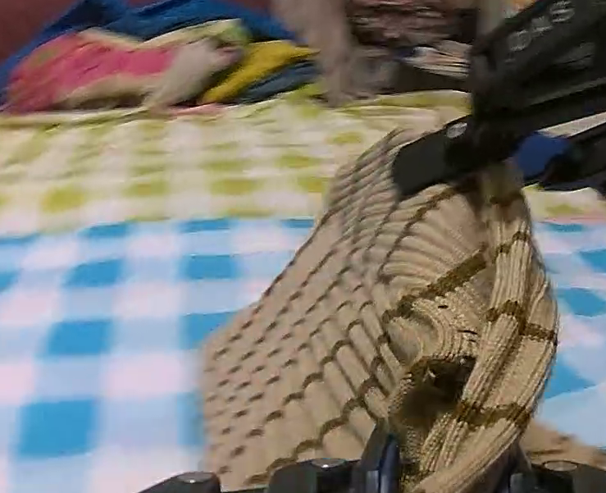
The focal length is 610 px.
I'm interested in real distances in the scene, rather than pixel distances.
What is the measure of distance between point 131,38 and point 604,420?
6.047 ft

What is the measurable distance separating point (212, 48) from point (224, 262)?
1386 millimetres

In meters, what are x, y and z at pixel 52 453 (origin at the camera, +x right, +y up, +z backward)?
(-0.154, -0.115, -0.326)

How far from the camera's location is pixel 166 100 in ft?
5.465

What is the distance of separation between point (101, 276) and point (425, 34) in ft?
5.505

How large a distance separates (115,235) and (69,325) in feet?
0.592

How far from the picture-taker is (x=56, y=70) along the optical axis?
1724 millimetres

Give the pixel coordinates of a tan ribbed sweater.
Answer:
(357, 313)

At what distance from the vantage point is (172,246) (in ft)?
2.009

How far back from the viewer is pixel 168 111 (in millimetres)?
1257

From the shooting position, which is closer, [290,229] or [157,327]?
[157,327]

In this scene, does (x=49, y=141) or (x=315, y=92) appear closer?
(x=49, y=141)

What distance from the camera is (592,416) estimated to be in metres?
0.354

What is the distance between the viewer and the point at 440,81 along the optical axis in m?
1.649

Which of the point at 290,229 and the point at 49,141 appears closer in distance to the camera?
the point at 290,229

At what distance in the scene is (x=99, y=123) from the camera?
3.850 ft

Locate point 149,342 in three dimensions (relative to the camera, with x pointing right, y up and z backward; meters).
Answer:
(-0.118, -0.069, -0.450)

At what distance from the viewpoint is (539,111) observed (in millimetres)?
154
